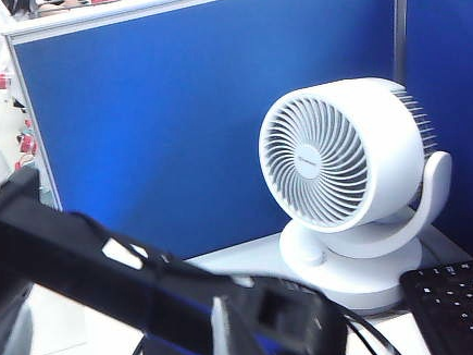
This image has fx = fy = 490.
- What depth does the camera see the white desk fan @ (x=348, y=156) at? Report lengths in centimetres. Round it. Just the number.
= 62
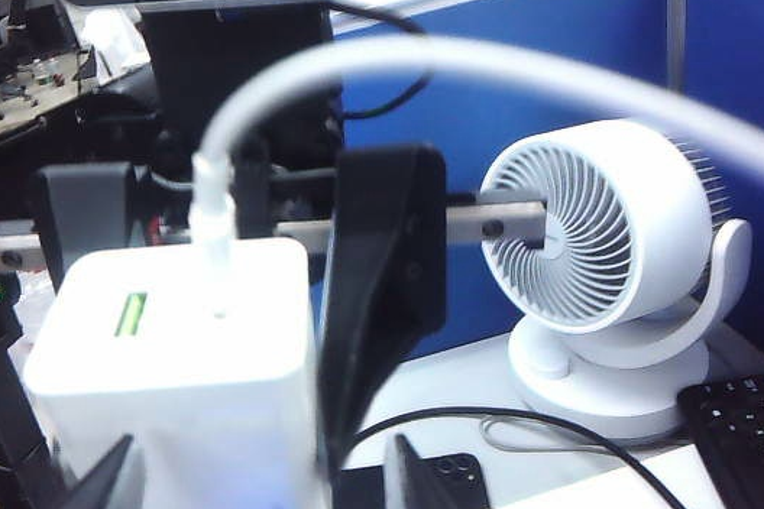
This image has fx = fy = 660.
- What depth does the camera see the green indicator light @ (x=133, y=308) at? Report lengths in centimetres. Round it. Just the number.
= 11
